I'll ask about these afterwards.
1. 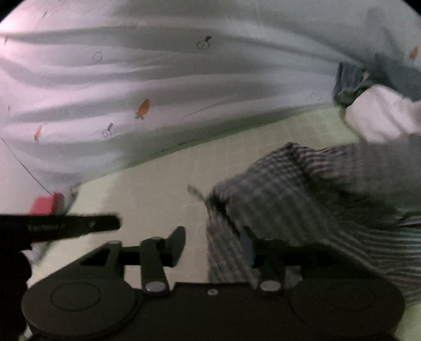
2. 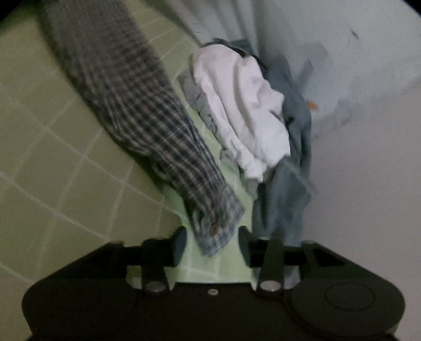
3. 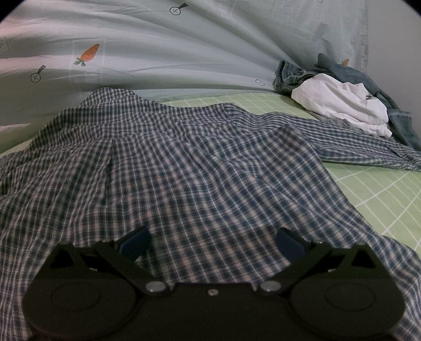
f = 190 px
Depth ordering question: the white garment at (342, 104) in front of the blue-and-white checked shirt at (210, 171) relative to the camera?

No

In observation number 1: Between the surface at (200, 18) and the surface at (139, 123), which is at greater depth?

The surface at (139, 123)

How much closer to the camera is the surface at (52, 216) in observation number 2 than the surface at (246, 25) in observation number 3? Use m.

0.303 meters

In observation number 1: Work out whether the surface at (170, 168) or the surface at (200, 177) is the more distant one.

The surface at (170, 168)

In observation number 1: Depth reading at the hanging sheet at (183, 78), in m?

About 0.450 meters

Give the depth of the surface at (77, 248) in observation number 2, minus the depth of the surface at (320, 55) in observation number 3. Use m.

-0.336 meters

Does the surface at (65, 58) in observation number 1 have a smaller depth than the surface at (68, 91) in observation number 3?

No

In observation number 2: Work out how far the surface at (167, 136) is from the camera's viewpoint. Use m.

About 0.168 meters

